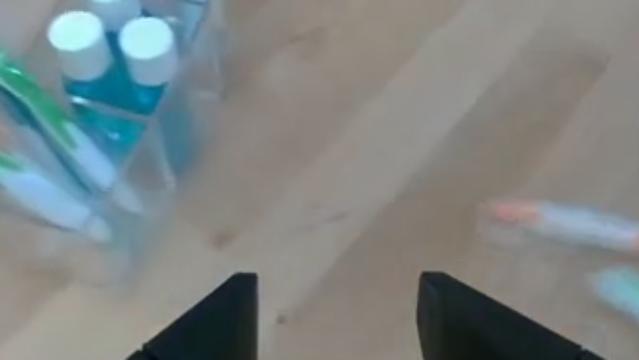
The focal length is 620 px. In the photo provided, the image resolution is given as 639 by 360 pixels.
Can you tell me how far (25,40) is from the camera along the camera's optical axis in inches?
14.43

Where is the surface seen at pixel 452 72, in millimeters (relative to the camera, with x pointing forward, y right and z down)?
(376, 79, -64)

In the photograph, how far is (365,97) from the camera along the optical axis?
364mm

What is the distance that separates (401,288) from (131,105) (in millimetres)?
158

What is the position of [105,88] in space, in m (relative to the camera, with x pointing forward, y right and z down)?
(0.262, -0.094, -0.040)

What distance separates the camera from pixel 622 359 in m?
0.302

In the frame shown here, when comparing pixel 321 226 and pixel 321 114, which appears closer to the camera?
pixel 321 226

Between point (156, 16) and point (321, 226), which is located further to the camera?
point (321, 226)

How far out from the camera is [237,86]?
36.1cm

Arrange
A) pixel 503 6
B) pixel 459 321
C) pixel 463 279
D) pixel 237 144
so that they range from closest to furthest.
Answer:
pixel 459 321, pixel 463 279, pixel 237 144, pixel 503 6

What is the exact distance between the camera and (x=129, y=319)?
29.3 cm

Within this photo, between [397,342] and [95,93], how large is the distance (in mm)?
181

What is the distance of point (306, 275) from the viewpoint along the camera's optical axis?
310 mm

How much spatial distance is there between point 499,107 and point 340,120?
0.094 meters

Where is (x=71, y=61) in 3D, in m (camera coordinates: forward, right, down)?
(0.250, -0.104, -0.050)

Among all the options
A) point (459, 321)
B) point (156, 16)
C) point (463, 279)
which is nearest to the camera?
point (459, 321)

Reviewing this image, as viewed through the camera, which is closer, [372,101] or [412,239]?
[412,239]

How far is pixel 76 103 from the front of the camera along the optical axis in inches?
10.15

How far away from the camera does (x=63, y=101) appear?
25.6 centimetres

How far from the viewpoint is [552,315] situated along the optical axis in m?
0.310

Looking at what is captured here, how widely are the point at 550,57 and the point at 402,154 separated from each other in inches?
4.70

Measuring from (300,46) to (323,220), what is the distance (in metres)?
0.117

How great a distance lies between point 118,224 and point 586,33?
1.009 feet
